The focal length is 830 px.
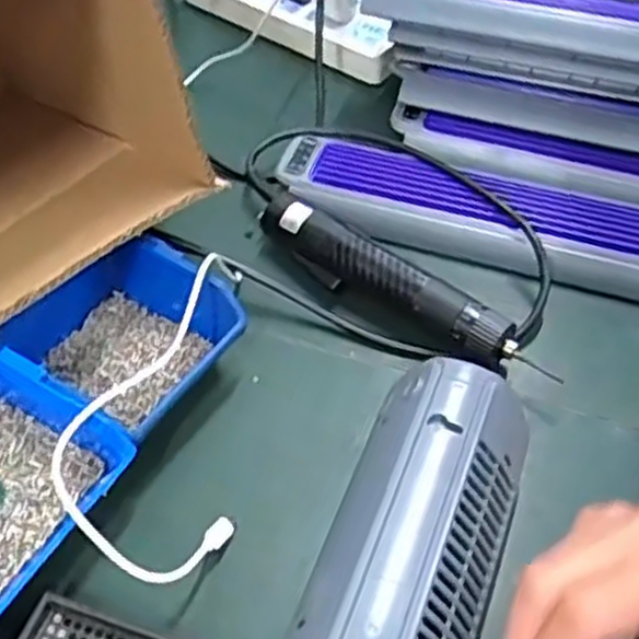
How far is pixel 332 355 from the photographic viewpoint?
0.55 metres

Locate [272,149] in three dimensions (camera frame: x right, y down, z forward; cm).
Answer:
(-3.6, -13.3, 64.8)

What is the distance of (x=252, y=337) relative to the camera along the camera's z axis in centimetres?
55.0

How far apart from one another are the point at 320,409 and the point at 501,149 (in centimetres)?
27.0

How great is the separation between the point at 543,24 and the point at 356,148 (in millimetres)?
169

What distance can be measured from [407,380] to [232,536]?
13.1 centimetres

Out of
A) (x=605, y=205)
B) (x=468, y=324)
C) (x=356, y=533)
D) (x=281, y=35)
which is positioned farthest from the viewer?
(x=281, y=35)

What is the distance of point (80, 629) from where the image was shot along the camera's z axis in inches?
16.86

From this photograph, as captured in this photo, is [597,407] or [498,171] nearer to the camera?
[597,407]

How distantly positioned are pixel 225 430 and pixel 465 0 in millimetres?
370

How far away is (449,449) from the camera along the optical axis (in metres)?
0.41

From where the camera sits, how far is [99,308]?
57.1cm

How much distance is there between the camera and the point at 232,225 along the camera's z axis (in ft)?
2.09

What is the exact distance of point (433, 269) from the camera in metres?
0.61

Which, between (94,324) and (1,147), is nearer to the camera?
(94,324)

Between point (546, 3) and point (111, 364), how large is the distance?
0.41 metres

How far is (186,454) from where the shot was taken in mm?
507

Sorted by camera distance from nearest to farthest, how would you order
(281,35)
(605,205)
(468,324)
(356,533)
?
(356,533), (468,324), (605,205), (281,35)

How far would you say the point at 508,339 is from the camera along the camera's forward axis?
0.52m

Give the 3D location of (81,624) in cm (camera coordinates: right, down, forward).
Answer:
(-12.0, 15.4, 42.9)

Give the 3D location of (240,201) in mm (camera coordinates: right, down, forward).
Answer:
(-61, -91, 644)

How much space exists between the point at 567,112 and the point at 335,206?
7.77 inches

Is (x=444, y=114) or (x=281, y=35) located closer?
(x=444, y=114)
